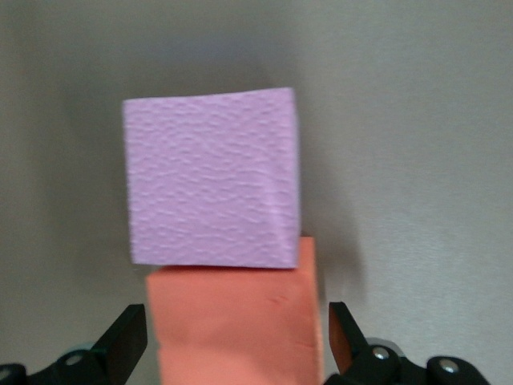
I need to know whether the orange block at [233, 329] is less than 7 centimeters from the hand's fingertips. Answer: Yes.
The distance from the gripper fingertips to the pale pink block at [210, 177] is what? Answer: 3.4 inches.
